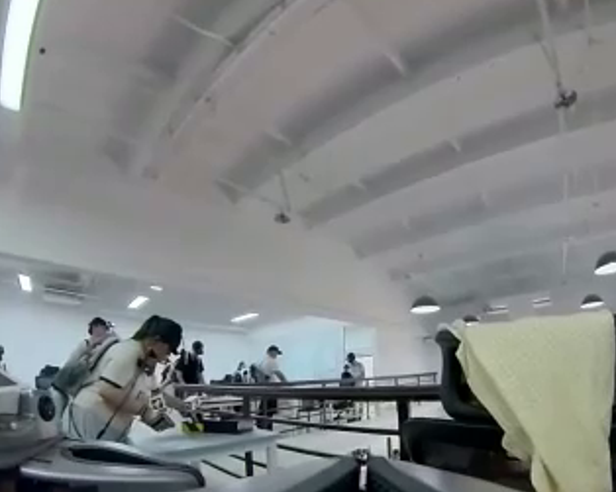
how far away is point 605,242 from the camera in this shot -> The depth is 3.69 m.
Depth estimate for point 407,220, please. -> The depth is 5.00 m.
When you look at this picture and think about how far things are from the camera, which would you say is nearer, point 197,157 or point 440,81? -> Point 440,81.
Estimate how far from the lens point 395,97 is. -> Looks like 2.83 m.
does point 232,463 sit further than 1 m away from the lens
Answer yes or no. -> Yes
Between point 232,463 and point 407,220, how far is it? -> It's about 4.41 m.
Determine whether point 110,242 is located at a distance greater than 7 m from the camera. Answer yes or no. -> No
